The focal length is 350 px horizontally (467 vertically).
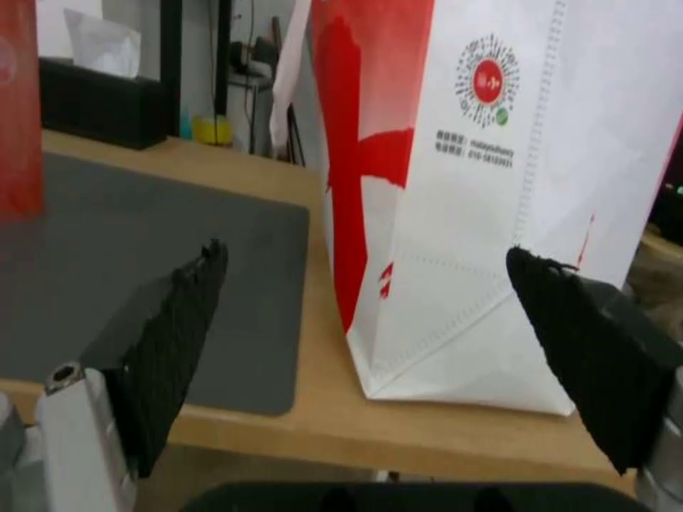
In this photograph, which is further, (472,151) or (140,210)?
(140,210)

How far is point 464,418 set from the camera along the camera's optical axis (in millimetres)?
290

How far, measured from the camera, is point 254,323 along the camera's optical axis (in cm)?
33.0

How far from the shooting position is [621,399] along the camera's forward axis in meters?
0.08

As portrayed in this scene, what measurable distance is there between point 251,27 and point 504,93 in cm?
255.1

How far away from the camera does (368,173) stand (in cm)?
26.0

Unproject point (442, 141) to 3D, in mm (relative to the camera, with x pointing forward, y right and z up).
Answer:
(237, 69, 60)

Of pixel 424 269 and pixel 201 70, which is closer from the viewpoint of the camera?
pixel 424 269

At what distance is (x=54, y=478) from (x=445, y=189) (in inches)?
9.10

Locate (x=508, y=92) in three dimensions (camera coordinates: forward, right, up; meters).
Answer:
(0.233, 0.112, 0.084)

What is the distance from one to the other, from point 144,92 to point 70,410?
72.5 centimetres

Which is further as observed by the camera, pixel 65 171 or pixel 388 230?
pixel 65 171

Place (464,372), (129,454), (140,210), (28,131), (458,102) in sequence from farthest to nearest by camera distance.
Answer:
(140,210)
(28,131)
(464,372)
(458,102)
(129,454)

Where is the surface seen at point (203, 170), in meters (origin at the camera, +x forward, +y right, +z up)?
(0.650, -0.261, 0.123)

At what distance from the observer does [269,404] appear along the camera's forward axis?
25.9cm

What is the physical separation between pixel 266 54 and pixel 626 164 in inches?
96.32

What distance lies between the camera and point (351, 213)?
280 mm

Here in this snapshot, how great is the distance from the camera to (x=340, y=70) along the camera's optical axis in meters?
0.28

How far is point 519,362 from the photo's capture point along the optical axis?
0.28 metres

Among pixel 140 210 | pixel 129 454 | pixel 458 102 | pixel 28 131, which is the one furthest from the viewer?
pixel 140 210

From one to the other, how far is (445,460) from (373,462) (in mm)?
56

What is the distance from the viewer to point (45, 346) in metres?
0.25

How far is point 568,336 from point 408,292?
16.5cm
